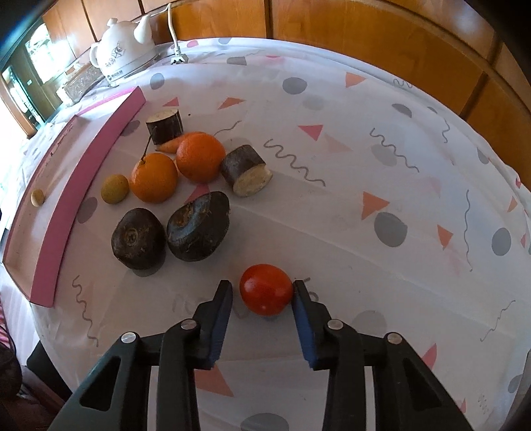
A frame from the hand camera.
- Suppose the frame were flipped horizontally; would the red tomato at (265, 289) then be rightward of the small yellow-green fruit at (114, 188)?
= no
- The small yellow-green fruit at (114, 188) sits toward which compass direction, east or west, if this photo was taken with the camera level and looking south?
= east
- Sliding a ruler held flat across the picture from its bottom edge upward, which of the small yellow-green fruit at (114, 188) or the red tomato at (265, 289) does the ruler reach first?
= the red tomato
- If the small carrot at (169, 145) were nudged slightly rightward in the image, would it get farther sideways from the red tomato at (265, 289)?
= no
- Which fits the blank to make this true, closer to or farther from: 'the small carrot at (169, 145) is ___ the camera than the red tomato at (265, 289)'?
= farther from
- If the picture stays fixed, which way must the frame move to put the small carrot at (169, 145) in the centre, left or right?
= left
